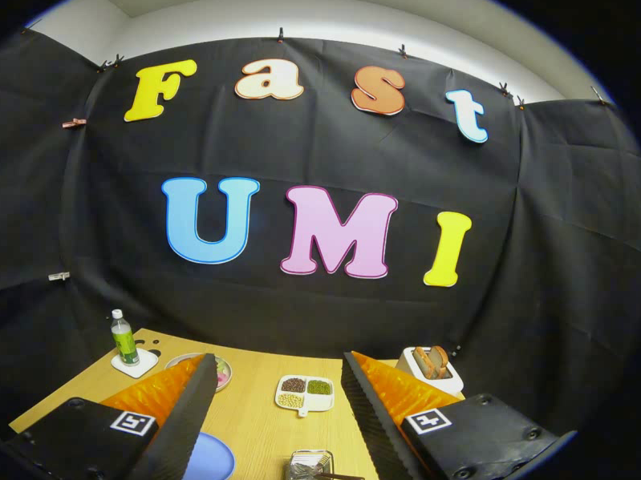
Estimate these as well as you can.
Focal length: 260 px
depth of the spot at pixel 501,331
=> It's 79.1 cm away.
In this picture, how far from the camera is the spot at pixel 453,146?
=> Maybe 81.6 cm.
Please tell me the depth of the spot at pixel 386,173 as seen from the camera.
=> It's 81.7 cm away.
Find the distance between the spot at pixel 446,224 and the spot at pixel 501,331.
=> It comes to 53.3 cm.
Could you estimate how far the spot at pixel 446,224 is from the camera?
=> It's roughly 84.9 cm from the lens.
